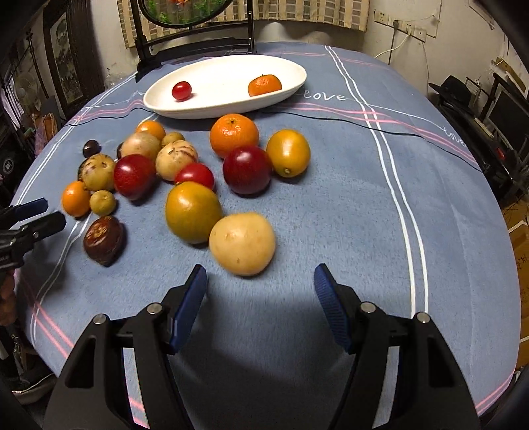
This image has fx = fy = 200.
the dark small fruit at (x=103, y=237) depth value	12.0 centimetres
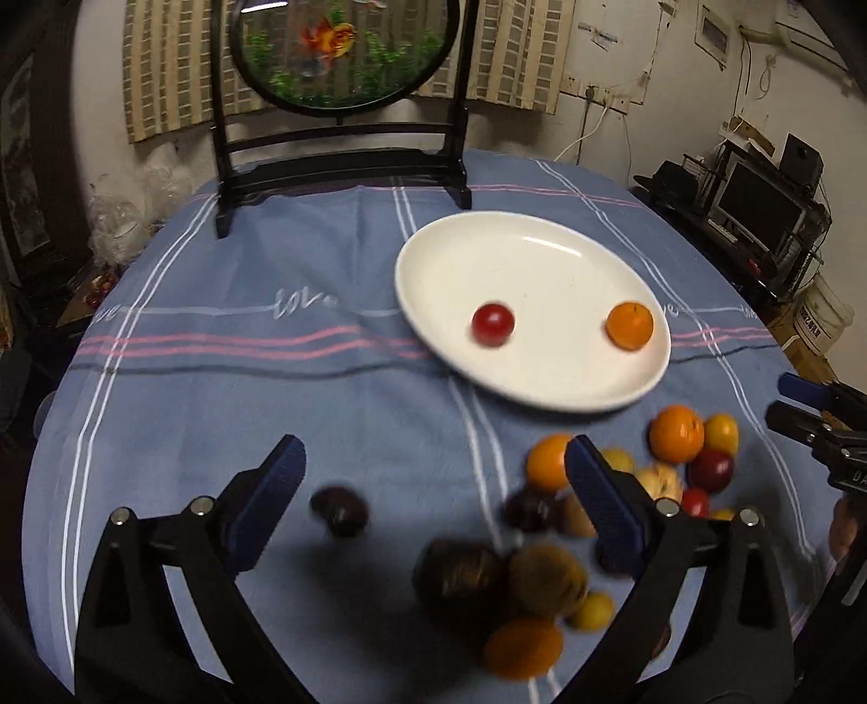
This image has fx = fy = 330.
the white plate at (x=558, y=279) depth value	32.2 centimetres
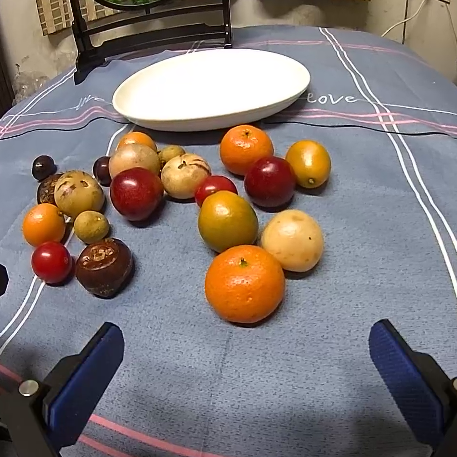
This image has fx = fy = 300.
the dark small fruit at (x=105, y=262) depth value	17.3 centimetres
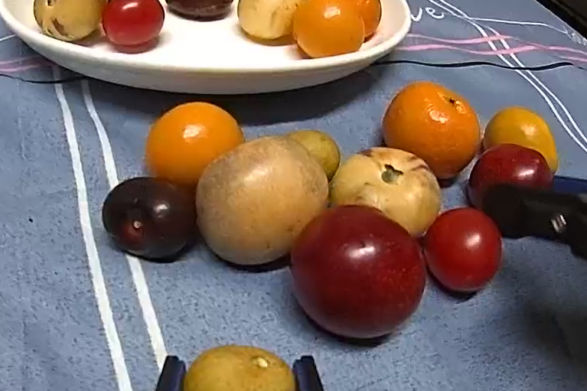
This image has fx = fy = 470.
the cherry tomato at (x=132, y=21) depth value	21.0 centimetres
